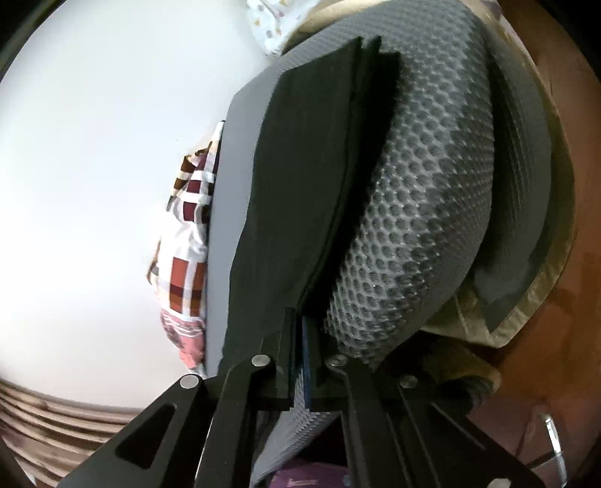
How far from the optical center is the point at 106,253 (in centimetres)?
58.1

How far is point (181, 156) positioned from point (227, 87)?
0.244 meters

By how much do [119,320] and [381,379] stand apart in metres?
1.016

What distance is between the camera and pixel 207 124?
55.2 cm

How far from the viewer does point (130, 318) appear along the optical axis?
722 millimetres

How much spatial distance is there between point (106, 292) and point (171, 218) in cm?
44.8

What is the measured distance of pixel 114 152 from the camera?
0.466 meters

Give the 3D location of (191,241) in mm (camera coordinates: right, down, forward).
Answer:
(-274, -31, 544)

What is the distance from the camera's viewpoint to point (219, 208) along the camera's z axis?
482mm

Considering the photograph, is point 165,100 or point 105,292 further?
point 105,292

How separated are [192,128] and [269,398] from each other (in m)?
0.691

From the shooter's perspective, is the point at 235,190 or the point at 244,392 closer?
the point at 244,392

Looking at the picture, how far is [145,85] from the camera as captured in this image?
412mm

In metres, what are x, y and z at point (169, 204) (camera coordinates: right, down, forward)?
(-0.393, -0.149, 0.611)

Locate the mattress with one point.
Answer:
(413, 207)

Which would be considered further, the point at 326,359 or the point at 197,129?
the point at 197,129

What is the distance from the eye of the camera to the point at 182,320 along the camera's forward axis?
0.603 meters

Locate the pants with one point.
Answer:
[300,169]

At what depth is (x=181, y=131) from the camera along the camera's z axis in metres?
0.532
